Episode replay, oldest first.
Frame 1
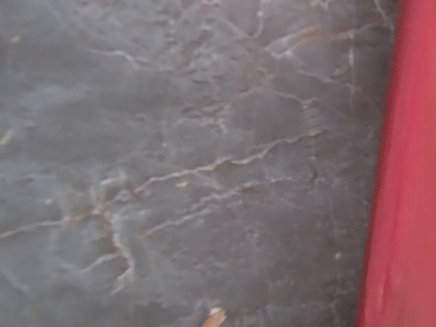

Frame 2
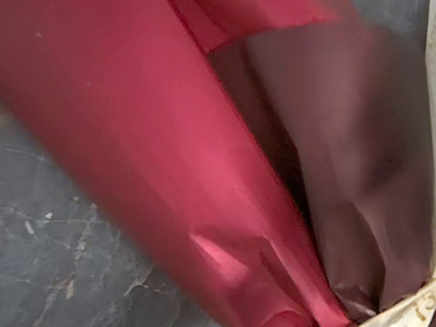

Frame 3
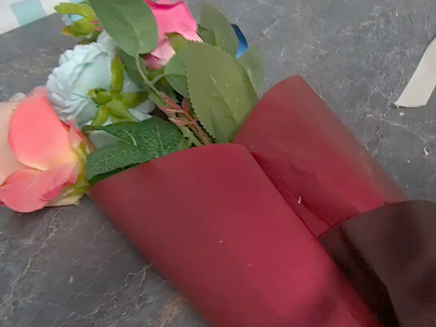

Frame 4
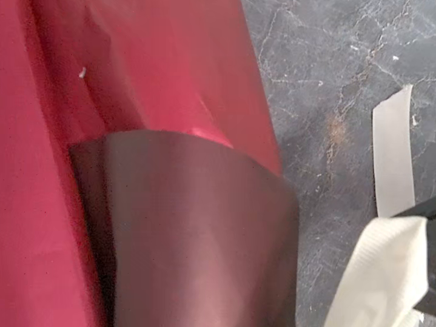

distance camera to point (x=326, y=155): 8.5 inches
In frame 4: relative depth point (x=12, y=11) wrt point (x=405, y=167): -2.6 inches
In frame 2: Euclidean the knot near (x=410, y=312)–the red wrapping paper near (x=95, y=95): 4.8 inches
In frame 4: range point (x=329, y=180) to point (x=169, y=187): 4.5 inches
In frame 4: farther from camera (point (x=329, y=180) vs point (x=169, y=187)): point (x=329, y=180)
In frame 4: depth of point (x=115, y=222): 4.9 inches
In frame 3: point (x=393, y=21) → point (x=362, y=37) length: 2.2 inches
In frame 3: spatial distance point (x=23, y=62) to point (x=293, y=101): 11.3 inches
